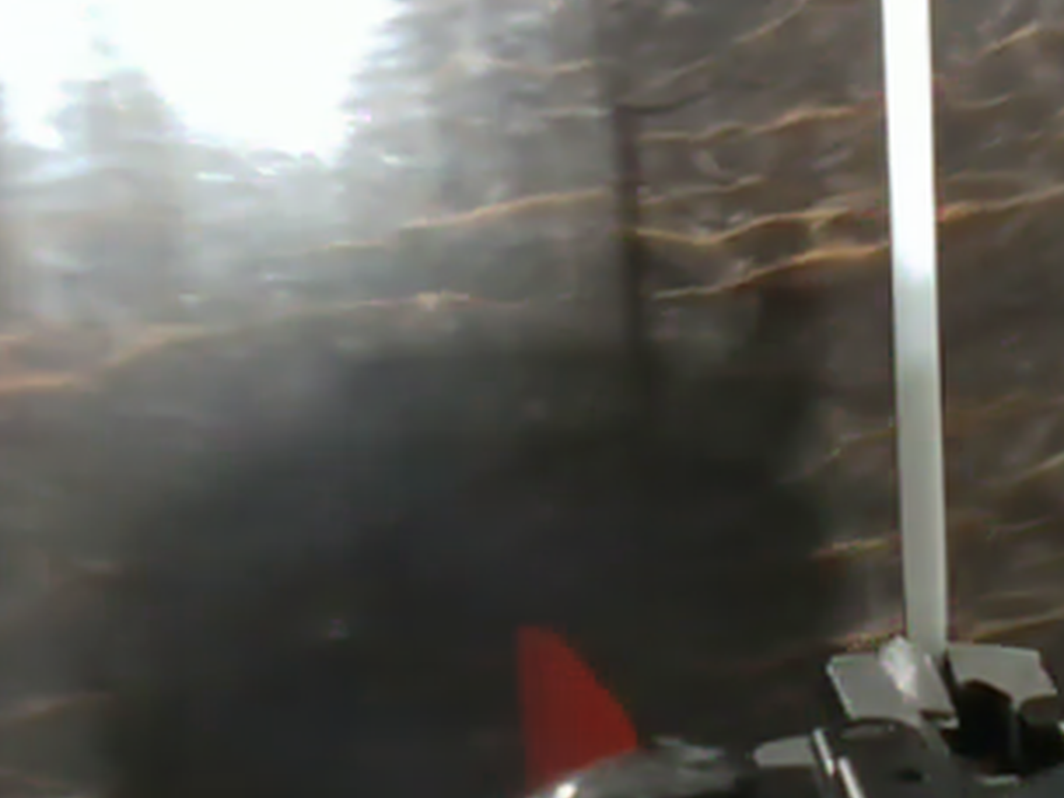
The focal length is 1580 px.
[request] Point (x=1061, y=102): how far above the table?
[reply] 0 mm
